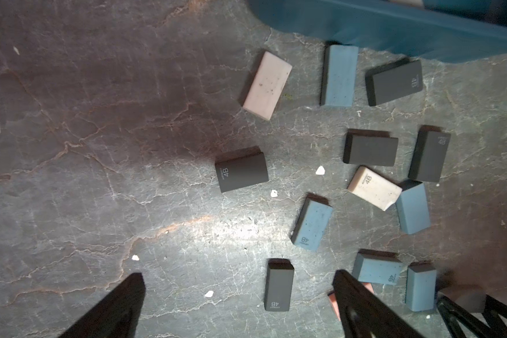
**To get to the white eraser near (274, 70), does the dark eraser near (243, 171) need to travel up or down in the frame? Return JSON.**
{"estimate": "up"}

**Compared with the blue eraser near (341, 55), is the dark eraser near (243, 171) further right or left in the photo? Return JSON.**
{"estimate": "left"}

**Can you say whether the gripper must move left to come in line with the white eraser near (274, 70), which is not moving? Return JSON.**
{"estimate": false}

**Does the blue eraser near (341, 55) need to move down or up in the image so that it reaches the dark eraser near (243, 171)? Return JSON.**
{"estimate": "down"}

